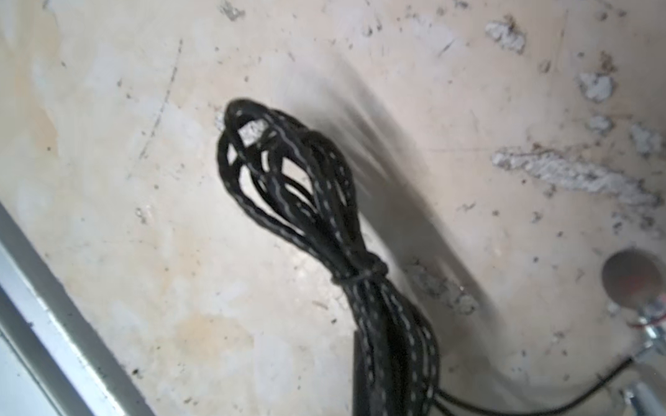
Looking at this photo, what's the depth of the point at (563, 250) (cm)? 9.5 cm
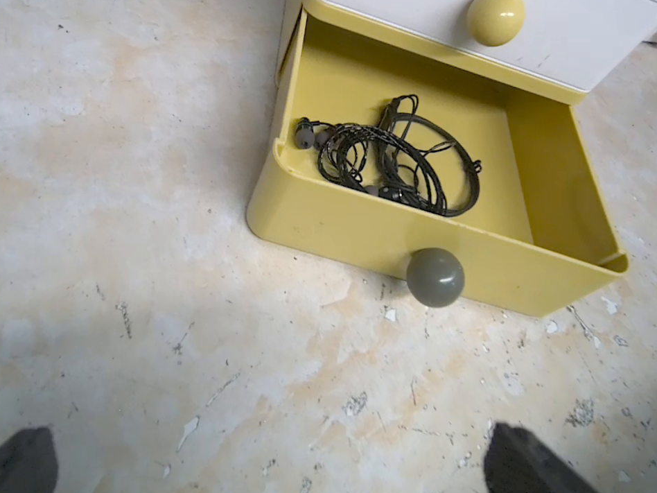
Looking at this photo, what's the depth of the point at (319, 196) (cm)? 22.3 cm
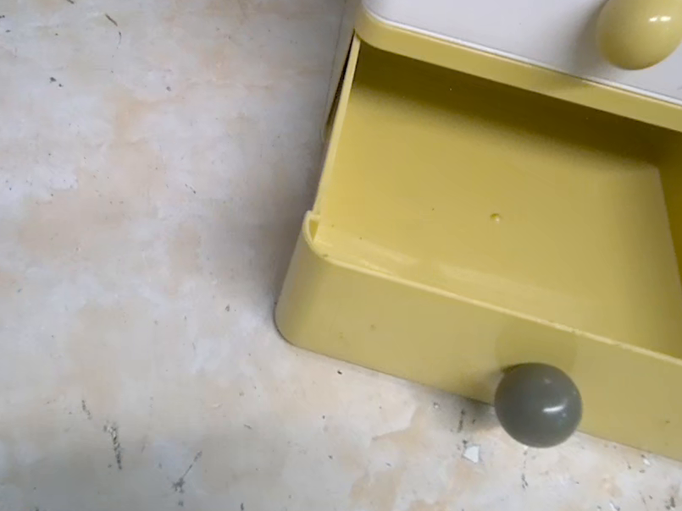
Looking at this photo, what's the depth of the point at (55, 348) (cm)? 21.0 cm
